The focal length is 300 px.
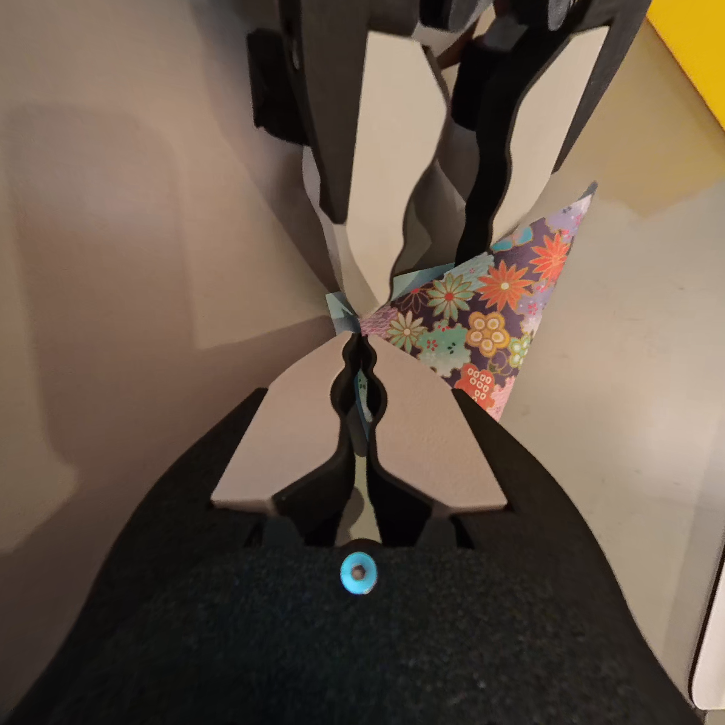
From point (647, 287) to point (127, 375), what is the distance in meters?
0.319

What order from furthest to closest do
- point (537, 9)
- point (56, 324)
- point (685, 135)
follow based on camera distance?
1. point (685, 135)
2. point (56, 324)
3. point (537, 9)

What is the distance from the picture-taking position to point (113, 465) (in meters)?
0.114

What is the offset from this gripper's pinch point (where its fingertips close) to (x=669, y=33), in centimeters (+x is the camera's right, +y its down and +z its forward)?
(20.6, -20.9, 6.0)

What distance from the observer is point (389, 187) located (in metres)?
0.088

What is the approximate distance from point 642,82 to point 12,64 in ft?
1.100

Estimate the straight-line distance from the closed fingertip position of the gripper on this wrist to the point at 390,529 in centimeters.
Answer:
9.7

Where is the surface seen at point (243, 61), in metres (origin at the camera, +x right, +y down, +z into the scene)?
(-0.048, -0.121, 0.123)

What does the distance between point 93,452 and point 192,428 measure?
0.108 ft

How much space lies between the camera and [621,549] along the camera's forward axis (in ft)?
0.739

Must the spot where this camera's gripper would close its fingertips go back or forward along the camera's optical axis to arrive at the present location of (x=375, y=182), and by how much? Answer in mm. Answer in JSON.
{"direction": "back", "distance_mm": 58}

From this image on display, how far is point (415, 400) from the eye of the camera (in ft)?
0.296

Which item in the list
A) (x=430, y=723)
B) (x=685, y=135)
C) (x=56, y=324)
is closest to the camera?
(x=430, y=723)

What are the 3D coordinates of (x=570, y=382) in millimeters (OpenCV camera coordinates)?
(135, 13, 198)

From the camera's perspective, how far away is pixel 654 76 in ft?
0.689

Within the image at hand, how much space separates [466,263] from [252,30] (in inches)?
5.06

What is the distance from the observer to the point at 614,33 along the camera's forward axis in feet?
0.281

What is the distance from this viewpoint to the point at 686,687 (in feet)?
0.875

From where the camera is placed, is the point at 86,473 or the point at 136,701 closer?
the point at 136,701

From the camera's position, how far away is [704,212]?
9.43 inches

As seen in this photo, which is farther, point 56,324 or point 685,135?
point 685,135

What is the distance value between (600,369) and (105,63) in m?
0.293

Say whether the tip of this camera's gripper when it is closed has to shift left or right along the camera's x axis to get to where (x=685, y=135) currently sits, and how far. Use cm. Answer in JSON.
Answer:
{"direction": "right", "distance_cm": 24.0}

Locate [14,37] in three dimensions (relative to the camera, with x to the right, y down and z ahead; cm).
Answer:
(-11.3, -10.6, 9.9)

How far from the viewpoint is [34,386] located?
10.5cm

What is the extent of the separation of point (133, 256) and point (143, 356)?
0.037 meters

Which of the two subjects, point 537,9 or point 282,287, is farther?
point 282,287
